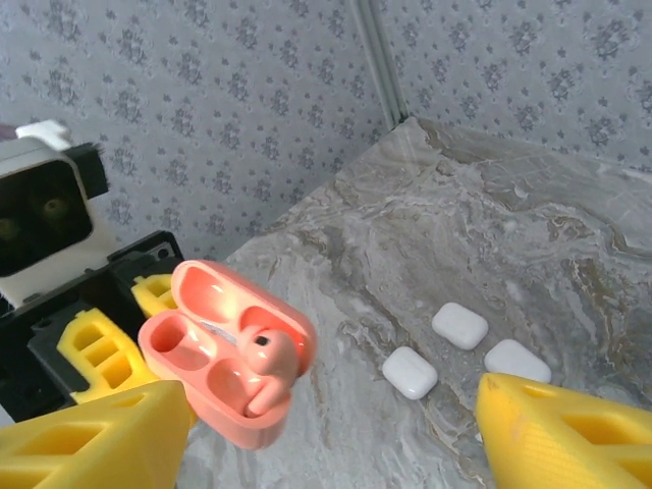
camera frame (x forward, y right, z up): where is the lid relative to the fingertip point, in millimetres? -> [48, -43, 18]
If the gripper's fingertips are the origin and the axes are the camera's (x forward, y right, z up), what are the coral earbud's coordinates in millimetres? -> [22, -18, 5]
